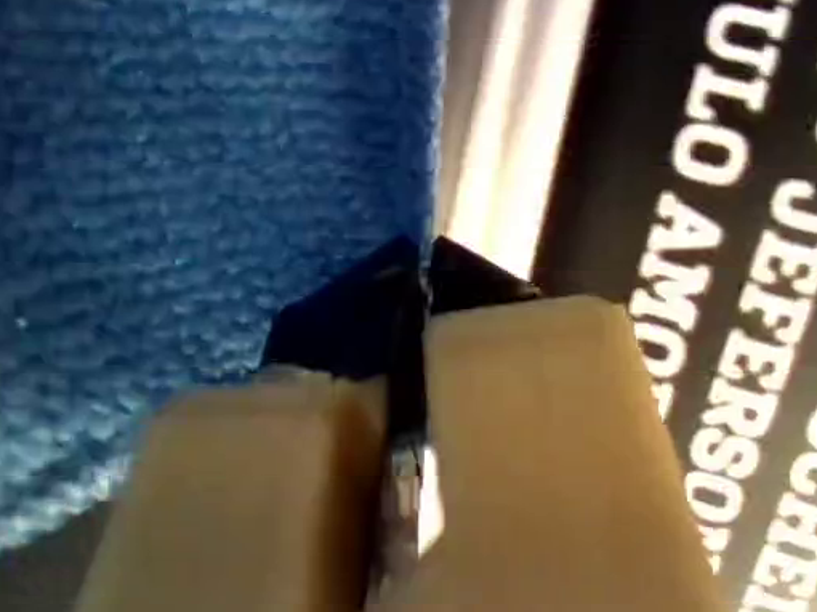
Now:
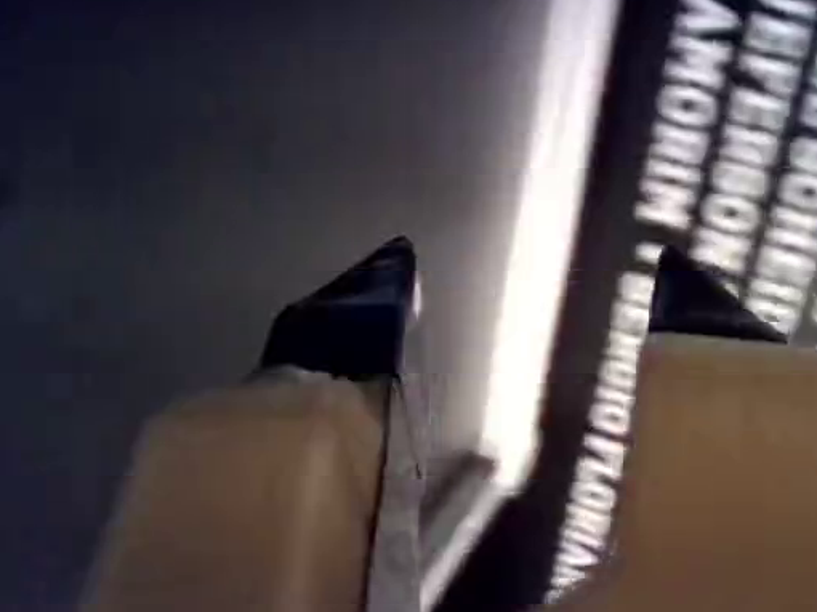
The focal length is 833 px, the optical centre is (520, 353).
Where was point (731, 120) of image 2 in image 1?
[710, 373]
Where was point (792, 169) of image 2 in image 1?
[800, 445]
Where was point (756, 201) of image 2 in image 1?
[748, 485]
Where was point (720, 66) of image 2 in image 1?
[693, 298]
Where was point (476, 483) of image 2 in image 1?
out of view
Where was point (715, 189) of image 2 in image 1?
[687, 465]
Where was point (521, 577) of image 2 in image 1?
out of view
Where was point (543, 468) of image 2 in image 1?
out of view
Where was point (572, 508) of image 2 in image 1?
out of view
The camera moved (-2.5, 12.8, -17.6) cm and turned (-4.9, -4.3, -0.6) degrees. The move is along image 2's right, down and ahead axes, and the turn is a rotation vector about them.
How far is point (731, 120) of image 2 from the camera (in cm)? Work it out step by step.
Same point in image 1: (710, 373)
Lens distortion: small
Corrected for the turn = (710, 373) rotated by (4.9, 4.3, 0.6) degrees = (778, 304)
Parallax in y = 304 - 120 = 184 px
Pixels from centre = 304 - 353 = -49 px
Depth = (focal length * move down - pixels from centre * move ahead) / parallax = (833 * 12.8 - (-49) * (-17.6)) / 184 = (10662.4 - 862.4) / 184 = 9800 / 184 = 53.3 cm
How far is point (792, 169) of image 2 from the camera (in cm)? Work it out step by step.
Same point in image 1: (800, 445)
Lens distortion: small
Corrected for the turn = (800, 445) rotated by (4.9, 4.3, 0.6) degrees = (869, 378)
Parallax in y = 378 - 169 = 209 px
Pixels from centre = 378 - 353 = 25 px
Depth = (focal length * move down - pixels from centre * move ahead) / parallax = (833 * 12.8 - 25 * (-17.6)) / 209 = (10662.4 - (-440)) / 209 = 11102.4 / 209 = 53.1 cm
